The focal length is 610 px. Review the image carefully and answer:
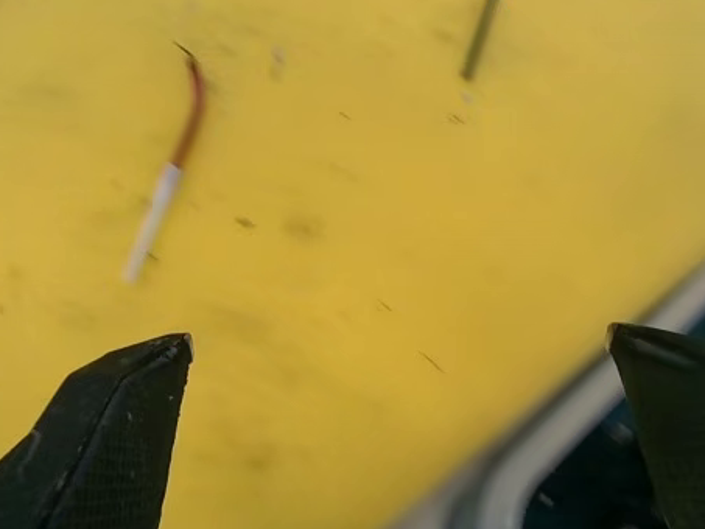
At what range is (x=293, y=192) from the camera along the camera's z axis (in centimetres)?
20.6

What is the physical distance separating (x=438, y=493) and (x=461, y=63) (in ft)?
0.533

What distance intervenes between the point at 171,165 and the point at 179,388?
0.395ft

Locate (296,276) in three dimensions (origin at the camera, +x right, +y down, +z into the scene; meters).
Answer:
(-0.018, 0.004, 0.194)

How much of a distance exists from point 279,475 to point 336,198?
0.302ft

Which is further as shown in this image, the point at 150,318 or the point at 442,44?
the point at 442,44

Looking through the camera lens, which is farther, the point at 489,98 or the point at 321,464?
the point at 489,98

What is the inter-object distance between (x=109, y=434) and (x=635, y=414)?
75 millimetres

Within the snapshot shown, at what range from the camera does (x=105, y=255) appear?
18.4 cm

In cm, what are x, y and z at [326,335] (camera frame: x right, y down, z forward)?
(-0.8, 2.2, 18.8)

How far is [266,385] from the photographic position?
17.8 centimetres

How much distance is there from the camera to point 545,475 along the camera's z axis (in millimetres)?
167

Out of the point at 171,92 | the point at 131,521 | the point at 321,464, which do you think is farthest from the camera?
the point at 171,92

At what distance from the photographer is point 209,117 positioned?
21.0 cm

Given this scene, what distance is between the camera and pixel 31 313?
0.173 metres

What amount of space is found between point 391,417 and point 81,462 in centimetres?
12.7

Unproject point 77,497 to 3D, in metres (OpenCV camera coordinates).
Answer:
(-0.028, 0.024, 0.062)

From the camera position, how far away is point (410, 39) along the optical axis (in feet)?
0.799

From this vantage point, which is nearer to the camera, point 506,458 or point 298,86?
point 506,458

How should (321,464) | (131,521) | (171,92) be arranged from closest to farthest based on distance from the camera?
(131,521)
(321,464)
(171,92)

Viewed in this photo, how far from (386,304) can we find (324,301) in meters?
0.020

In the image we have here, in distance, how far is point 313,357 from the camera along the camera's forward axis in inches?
7.27

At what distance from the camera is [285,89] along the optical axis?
222mm
